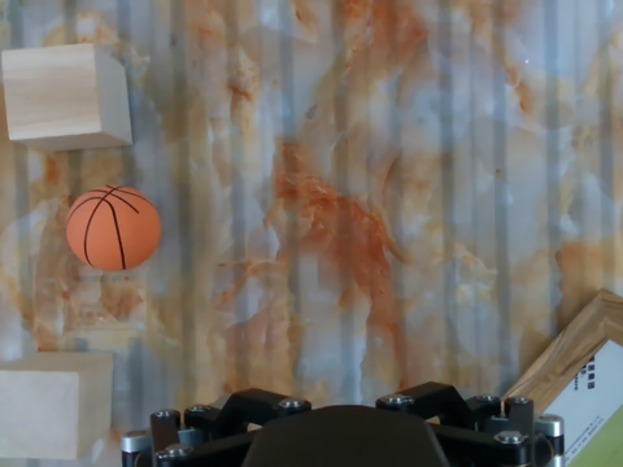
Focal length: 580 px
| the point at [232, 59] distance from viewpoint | 17.8 inches. |
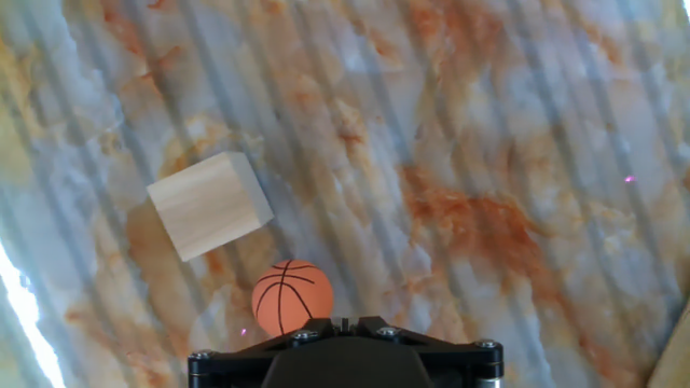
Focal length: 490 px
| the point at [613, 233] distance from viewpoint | 15.7 inches. |
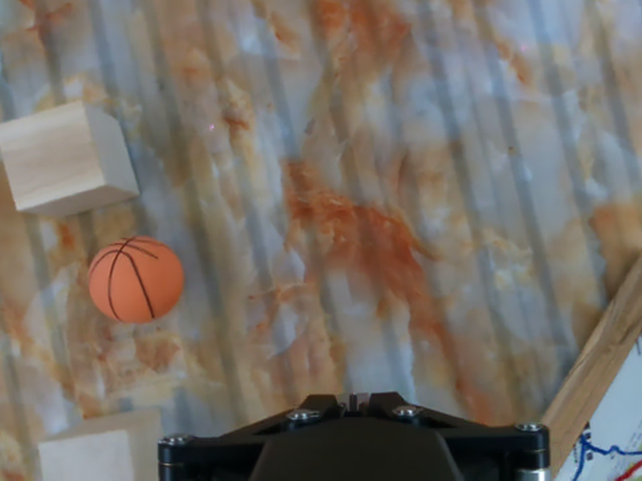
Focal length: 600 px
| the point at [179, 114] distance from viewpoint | 18.3 inches. |
